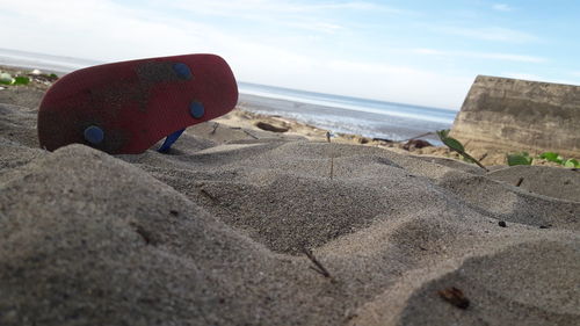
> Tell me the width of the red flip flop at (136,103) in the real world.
Something like 11.7 cm.
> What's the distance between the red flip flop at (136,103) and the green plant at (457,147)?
roughly 52.3 cm
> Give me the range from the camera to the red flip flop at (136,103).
Depth: 100.7 cm.
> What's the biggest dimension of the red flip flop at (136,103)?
I make the red flip flop at (136,103) about 26.2 cm.
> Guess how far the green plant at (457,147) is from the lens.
Maybe 123.7 cm.
